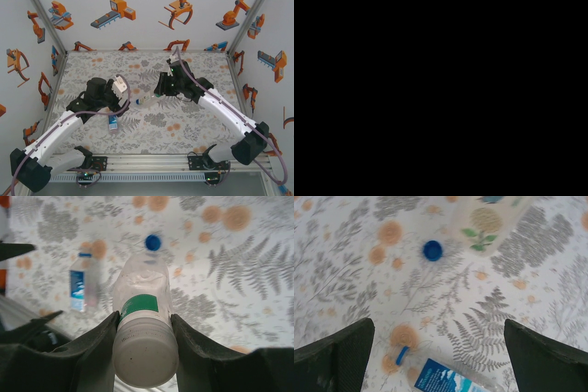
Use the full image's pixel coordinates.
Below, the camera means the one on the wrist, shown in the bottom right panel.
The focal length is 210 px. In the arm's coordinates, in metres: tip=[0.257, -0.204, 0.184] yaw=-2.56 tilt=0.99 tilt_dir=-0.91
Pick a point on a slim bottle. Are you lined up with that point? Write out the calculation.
Slim bottle: at (452, 387)
Going straight down, the gripper lands at: (453, 322)
Error right in the picture ≈ 0.003 m
Error up in the picture ≈ -0.080 m
Picture right, in the arm's axes = (cos(yaw), sin(yaw)) = (cos(-2.56), sin(-2.56)) = (-0.836, -0.549)
Picture up, in the arm's axes = (-sin(yaw), cos(yaw)) = (0.549, -0.836)
Move = error right × picture right + error up × picture up = 0.003 × (-0.836, -0.549) + (-0.080) × (0.549, -0.836) = (-0.046, 0.065) m
New position = tip + move = (0.257, -0.204) + (-0.046, 0.065) = (0.211, -0.139) m
Distance to move = √((-0.046)² + 0.065²) = 0.080 m
Lined up (within 0.02 m)? 0.080 ≥ 0.02, so no
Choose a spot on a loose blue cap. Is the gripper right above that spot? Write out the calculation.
Loose blue cap: at (433, 250)
Going straight down, the gripper lands at: (453, 322)
Error right in the picture ≈ -0.029 m
Error up in the picture ≈ 0.109 m
Picture right, in the arm's axes = (cos(yaw), sin(yaw)) = (cos(-2.56), sin(-2.56)) = (-0.836, -0.549)
Picture up, in the arm's axes = (-sin(yaw), cos(yaw)) = (0.549, -0.836)
Move = error right × picture right + error up × picture up = -0.029 × (-0.836, -0.549) + 0.109 × (0.549, -0.836) = (0.084, -0.075) m
New position = tip + move = (0.257, -0.204) + (0.084, -0.075) = (0.341, -0.279) m
Distance to move = √(0.084² + (-0.075)²) = 0.113 m
Lined up (within 0.02 m)? 0.113 ≥ 0.02, so no
